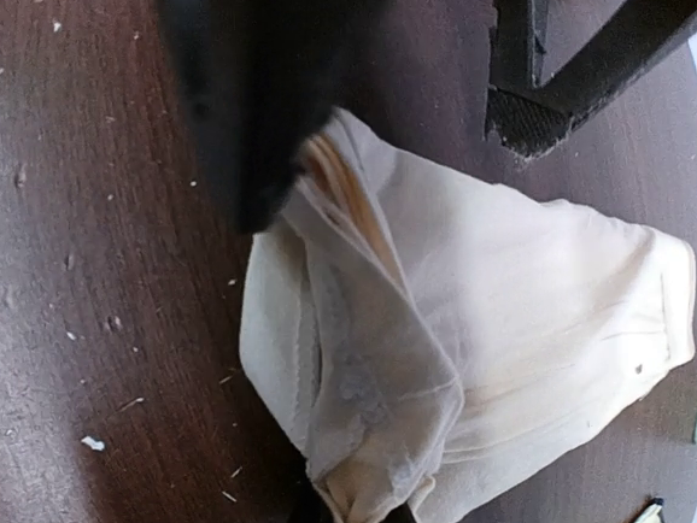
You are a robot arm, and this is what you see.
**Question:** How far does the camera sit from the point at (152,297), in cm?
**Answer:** 7.7

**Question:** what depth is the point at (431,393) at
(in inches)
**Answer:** 2.6

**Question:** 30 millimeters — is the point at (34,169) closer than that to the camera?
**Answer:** nope

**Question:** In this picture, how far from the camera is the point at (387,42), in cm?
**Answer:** 10.4

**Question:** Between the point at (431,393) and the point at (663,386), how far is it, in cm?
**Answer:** 25.7

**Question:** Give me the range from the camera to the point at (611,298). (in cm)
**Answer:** 13.7

